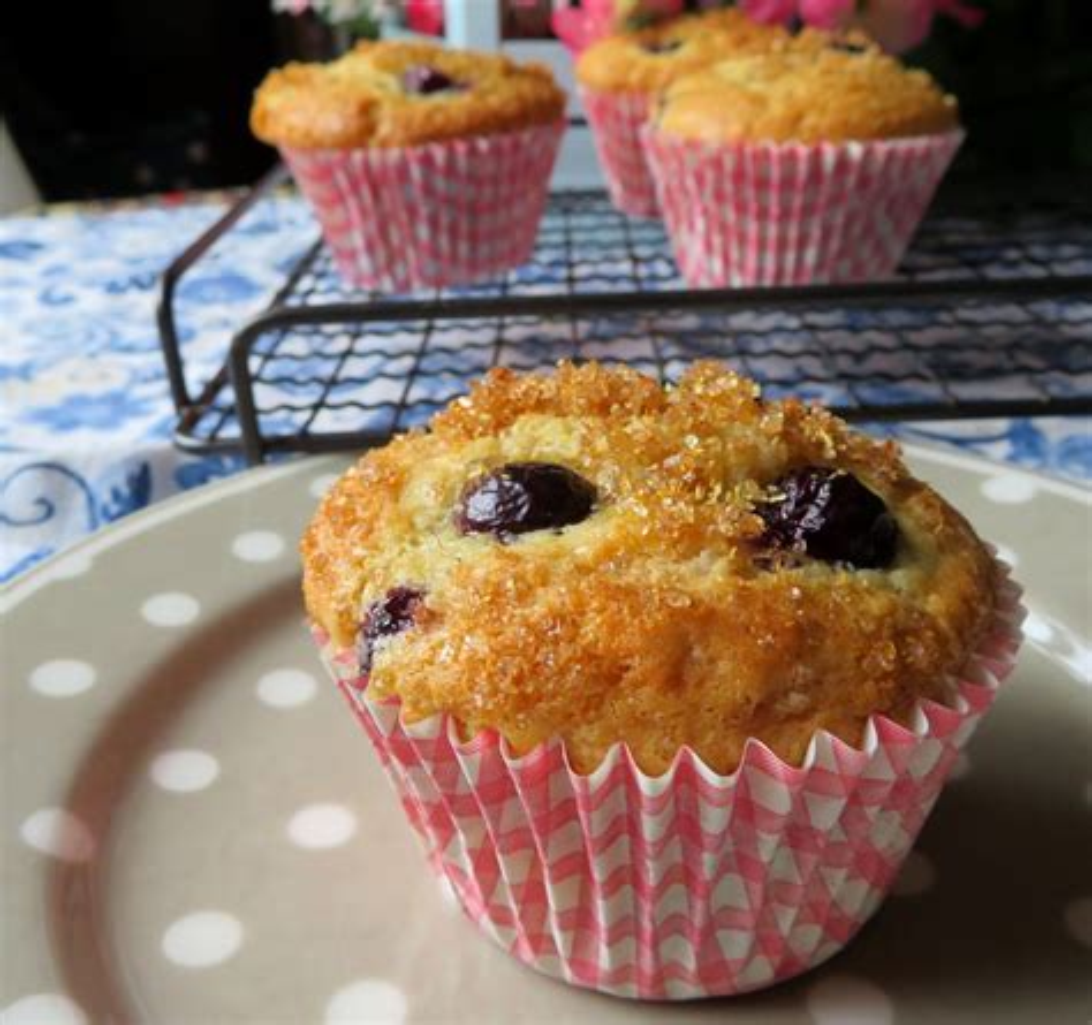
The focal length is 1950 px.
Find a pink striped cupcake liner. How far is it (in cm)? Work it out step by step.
Position in the image: (676, 837)
Opposite edges: (427, 858), (924, 816)
Size in the image = √((924 - 427)² + (858 - 816)²) = 499 px
True size ≈ 5.2 cm
Distance = focal length · true size / size in the image = 1950 · 5.2 / 499 = 20.3 cm
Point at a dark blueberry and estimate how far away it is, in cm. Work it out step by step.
Position in the image: (524, 500)
Opposite edges: (457, 510), (593, 489)
Size in the image = √((593 - 457)² + (510 - 489)²) = 138 px
True size ≈ 1.4 cm
Distance = focal length · true size / size in the image = 1950 · 1.4 / 138 = 19.8 cm
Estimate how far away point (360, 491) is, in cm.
21.7
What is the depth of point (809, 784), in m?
0.191
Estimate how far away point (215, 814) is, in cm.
22.9
